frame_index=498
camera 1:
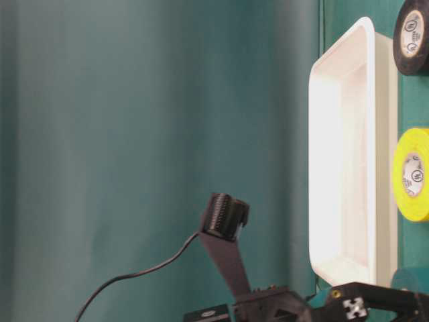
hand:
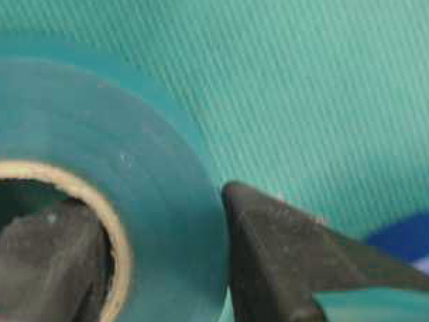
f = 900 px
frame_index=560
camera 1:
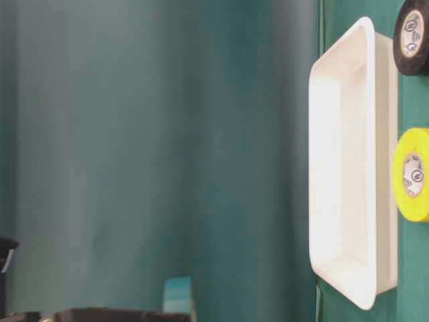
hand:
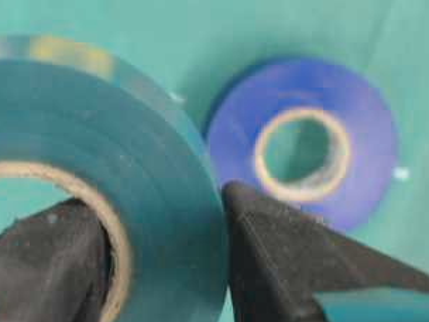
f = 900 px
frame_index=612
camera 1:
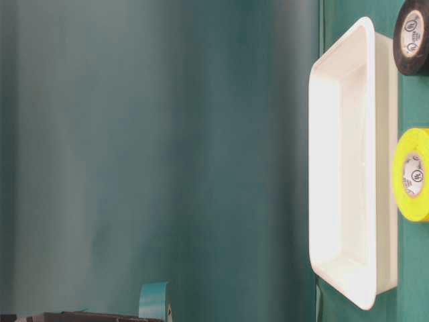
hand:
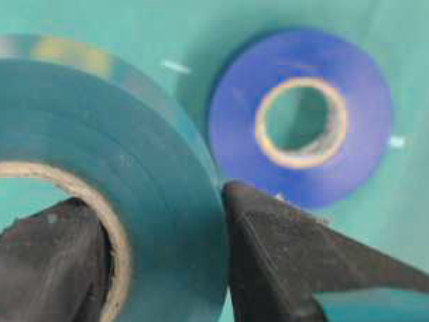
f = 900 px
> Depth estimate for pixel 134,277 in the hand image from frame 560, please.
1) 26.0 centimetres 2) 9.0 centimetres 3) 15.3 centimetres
3
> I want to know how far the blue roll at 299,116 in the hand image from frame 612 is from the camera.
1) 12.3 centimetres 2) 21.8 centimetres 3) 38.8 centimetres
3
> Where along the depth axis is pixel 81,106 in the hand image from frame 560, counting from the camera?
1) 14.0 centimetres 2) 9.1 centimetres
1
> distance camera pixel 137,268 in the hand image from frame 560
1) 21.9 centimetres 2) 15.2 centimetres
2
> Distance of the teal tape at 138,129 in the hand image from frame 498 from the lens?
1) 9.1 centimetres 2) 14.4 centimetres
2
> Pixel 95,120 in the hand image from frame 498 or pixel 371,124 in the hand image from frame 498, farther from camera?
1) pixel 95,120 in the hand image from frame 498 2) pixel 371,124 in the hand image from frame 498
2
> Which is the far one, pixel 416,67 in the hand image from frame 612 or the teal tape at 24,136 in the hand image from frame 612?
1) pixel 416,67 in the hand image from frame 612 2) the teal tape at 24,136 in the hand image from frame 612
1
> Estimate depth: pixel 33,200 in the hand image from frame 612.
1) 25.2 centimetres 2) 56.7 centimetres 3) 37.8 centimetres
3
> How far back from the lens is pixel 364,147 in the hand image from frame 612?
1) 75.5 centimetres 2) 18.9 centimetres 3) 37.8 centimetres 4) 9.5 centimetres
3
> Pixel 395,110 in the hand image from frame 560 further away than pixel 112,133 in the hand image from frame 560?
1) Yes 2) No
1
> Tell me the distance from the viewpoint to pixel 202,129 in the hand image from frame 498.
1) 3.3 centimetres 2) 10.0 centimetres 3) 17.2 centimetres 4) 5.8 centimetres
3
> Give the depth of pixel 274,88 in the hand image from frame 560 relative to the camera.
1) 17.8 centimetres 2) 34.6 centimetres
2
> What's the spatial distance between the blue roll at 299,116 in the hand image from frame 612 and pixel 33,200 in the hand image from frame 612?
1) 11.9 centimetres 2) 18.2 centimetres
1
